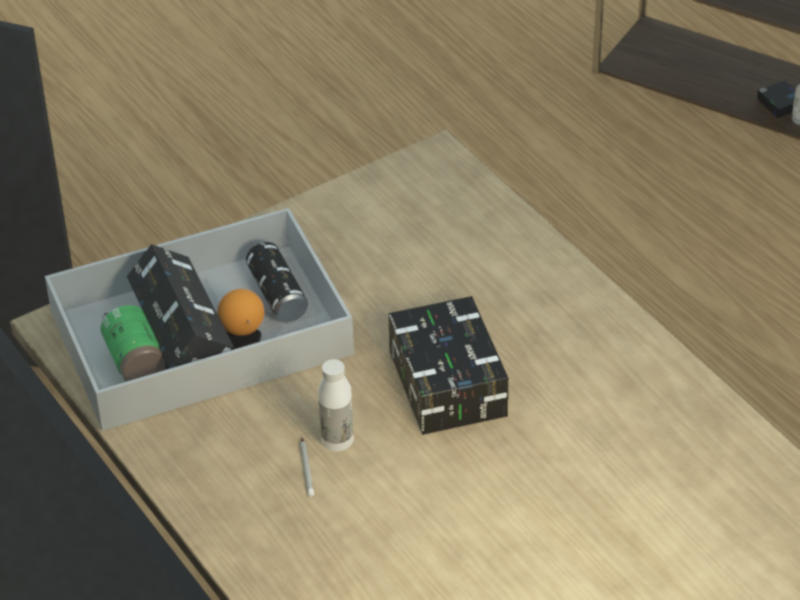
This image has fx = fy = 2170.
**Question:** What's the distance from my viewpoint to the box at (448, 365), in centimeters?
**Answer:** 302cm

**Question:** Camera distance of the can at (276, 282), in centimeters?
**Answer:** 318cm

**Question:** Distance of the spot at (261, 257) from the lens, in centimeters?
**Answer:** 322cm

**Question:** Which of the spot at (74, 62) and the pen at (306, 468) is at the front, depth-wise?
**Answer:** the pen at (306, 468)

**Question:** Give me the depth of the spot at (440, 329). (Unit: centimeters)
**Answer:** 307cm

